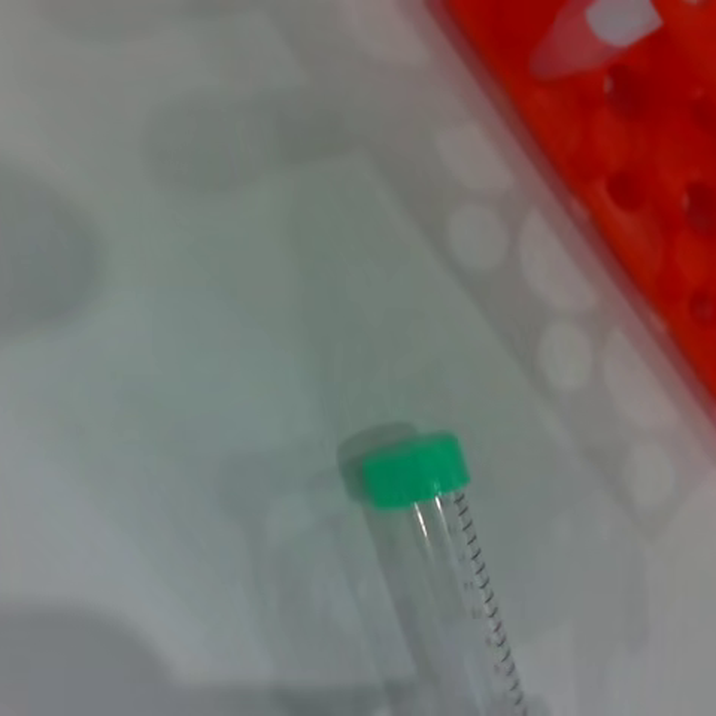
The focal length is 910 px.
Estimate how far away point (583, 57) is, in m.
0.20
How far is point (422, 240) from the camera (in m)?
0.21
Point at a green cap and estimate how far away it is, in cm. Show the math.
Location: (422, 469)
Edge pixels: (365, 487), (462, 455)
Size in pixels = √((462 − 365)² + (487 − 455)²) = 102 px
Actual size ≈ 2.1 cm
Depth = focal length × actual size / size in pixels = 910 × 2.1 / 102 = 18.7 cm
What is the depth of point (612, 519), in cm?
22.1
